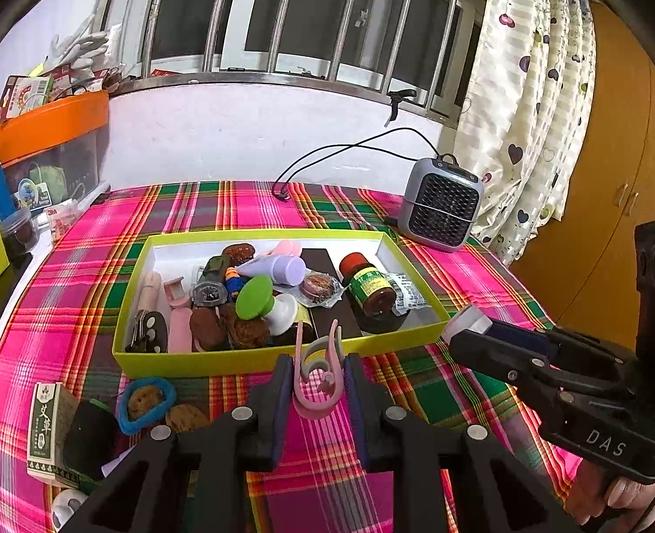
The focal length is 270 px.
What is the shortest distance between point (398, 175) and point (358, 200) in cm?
27.6

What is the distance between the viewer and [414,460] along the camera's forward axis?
5.3cm

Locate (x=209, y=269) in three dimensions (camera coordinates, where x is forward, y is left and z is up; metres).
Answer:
(0.219, 0.103, -0.001)

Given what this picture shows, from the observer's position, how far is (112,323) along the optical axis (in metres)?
0.184

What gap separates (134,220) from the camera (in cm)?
32.4

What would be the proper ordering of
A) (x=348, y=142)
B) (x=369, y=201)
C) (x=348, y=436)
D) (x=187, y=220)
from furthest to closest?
(x=348, y=142) > (x=369, y=201) > (x=187, y=220) > (x=348, y=436)

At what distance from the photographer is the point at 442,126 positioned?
0.653 m

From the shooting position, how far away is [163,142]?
472 millimetres

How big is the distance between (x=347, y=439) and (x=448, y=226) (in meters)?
0.331

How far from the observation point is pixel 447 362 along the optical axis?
0.748ft

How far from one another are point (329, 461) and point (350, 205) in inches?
16.18

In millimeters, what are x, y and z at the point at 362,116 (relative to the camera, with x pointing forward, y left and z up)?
(585, -87, 367)

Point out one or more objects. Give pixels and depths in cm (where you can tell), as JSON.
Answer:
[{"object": "lime tray", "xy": [250, 362], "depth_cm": 17.3}, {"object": "brown bottle", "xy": [367, 285], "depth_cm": 21.8}, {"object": "curled clip", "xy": [317, 379]}]

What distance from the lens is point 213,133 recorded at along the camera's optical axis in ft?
1.653

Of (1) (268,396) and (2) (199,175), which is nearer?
(1) (268,396)

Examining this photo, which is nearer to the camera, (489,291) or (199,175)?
(489,291)

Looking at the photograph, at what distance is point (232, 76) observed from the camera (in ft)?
1.457

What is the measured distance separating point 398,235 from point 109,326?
0.401 metres
